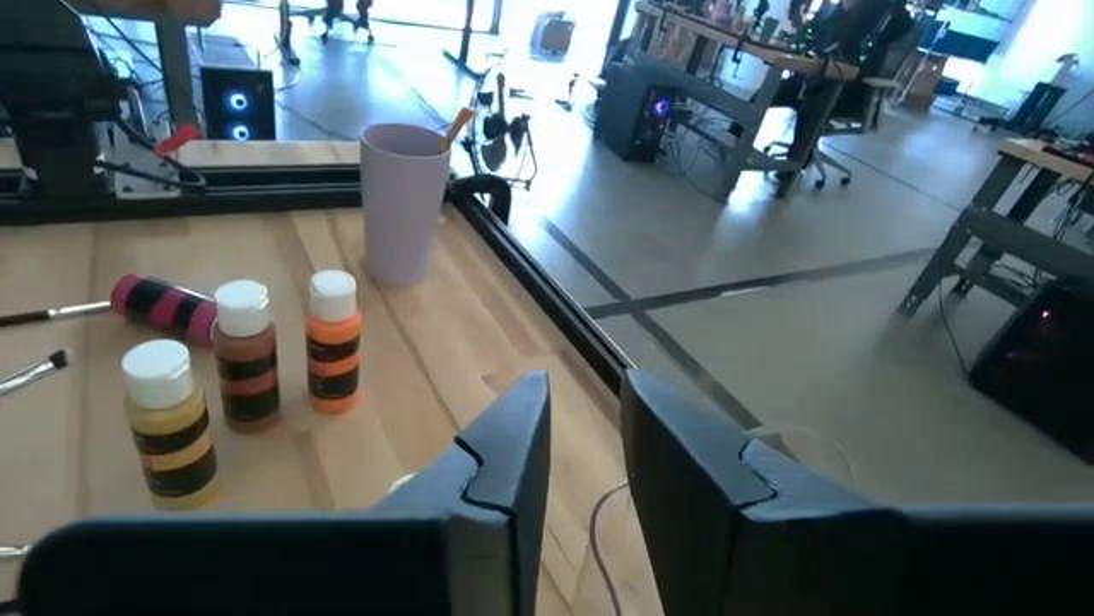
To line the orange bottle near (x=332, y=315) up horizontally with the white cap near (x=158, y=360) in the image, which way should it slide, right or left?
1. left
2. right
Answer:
1.
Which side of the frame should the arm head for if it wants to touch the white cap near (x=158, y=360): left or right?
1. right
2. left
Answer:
2.
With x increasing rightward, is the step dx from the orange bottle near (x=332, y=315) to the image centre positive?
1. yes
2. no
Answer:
1.
